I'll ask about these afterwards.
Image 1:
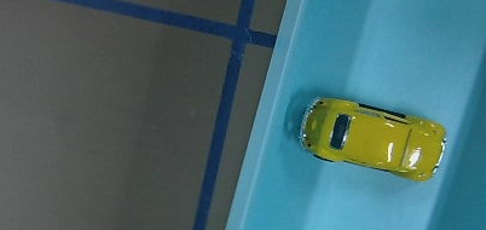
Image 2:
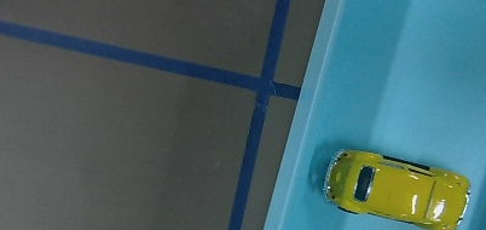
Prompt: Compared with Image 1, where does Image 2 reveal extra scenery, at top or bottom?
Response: top

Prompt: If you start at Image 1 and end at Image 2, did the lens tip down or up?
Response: up

